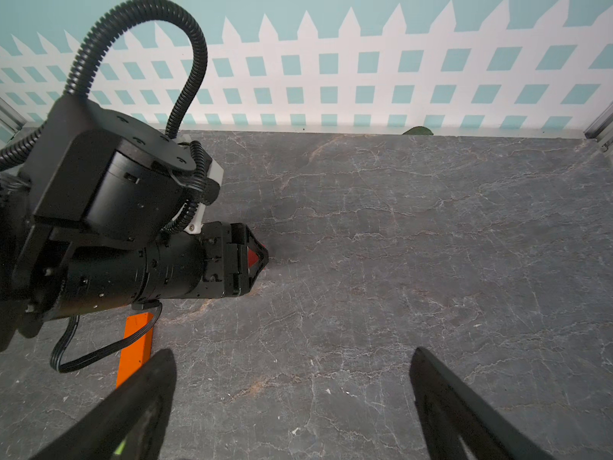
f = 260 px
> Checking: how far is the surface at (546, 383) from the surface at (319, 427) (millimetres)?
About 228 mm.
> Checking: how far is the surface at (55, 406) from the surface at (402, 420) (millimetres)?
About 391 mm.
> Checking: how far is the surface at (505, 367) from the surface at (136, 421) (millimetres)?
About 336 mm.
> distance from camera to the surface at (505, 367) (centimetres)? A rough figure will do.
About 28 cm.
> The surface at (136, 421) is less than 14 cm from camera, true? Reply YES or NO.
YES.
